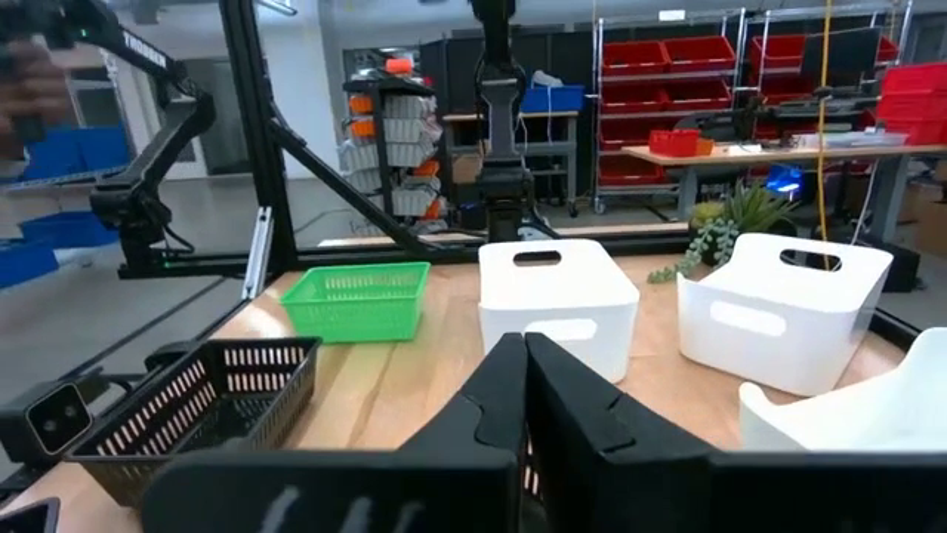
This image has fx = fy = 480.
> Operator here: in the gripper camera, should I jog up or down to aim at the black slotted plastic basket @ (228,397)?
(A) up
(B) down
(B)
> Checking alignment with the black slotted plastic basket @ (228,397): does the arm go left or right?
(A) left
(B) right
(A)
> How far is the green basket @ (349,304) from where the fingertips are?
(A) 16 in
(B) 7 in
(A)
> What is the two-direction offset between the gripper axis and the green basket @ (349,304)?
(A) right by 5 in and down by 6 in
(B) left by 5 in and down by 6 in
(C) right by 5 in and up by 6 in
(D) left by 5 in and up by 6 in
(B)
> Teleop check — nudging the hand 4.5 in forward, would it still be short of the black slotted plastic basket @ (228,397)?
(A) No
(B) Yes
(B)
